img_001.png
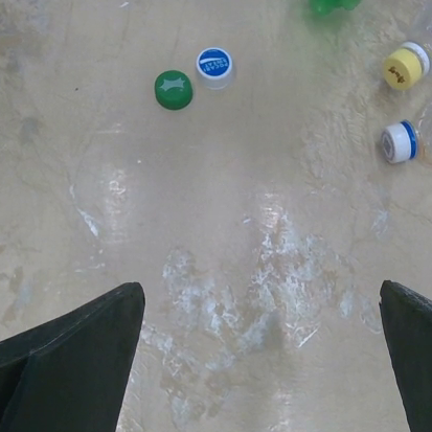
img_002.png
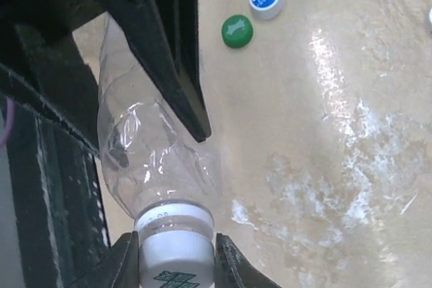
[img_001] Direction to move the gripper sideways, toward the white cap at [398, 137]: right.
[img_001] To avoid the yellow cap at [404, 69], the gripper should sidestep left.
